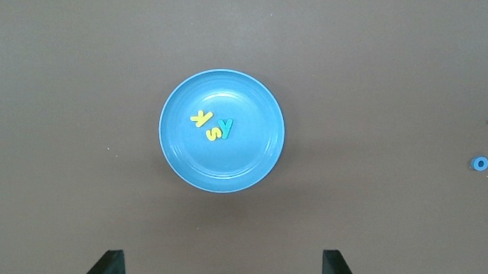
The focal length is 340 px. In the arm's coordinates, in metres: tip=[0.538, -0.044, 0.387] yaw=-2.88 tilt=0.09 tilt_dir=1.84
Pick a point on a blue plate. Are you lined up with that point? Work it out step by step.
Blue plate: at (221, 126)
Spot straight below the gripper: (239, 126)
Gap right in the image ≈ -0.029 m
Gap up in the image ≈ 0.000 m
Image right, in the arm's axes = (cos(yaw), sin(yaw)) = (cos(-2.88), sin(-2.88)) = (-0.966, -0.259)
Image up, in the arm's axes = (-sin(yaw), cos(yaw)) = (0.259, -0.966)
Move = gap right × image right + gap up × image up = -0.029 × (-0.966, -0.259) + 0.000 × (0.259, -0.966) = (0.028, 0.008) m
Target = tip + move = (0.538, -0.044) + (0.028, 0.008) = (0.566, -0.036) m
Distance to move = √(0.028² + 0.008²) = 0.029 m
Lined up (within 0.02 m)? 0.029 ≥ 0.02, so no
